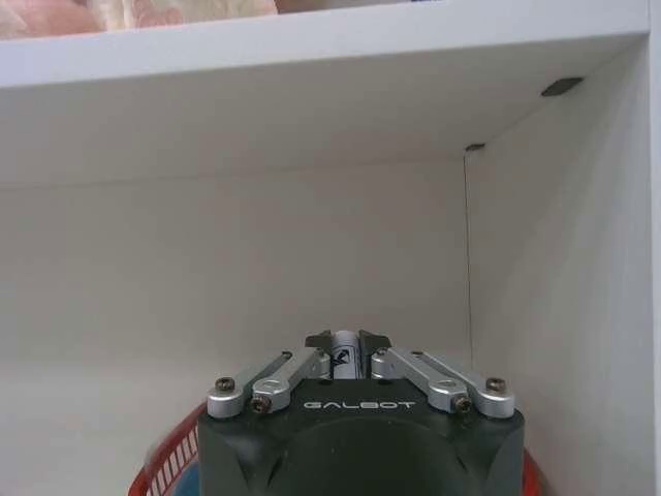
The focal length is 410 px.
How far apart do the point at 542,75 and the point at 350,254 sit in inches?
9.02

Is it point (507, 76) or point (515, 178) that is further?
point (515, 178)

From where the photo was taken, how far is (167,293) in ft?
1.280

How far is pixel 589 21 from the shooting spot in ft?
0.452

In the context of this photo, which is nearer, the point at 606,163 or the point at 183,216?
the point at 606,163

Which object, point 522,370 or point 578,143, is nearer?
point 578,143

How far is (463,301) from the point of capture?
1.213ft

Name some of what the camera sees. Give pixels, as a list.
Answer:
- pen (346, 357)

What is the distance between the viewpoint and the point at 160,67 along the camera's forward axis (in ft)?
0.492

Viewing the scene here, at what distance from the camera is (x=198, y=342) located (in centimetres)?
39.1

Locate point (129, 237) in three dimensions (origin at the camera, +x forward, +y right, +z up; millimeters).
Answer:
(390, -189, 14)

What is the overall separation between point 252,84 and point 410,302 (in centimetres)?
26.2

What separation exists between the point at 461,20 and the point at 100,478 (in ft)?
1.609

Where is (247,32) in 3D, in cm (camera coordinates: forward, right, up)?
(14.6, -2.8, 8.0)

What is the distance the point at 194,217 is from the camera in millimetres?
384

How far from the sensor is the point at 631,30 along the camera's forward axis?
13.7 centimetres

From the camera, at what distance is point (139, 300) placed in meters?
0.393

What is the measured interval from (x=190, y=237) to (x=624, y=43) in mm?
342
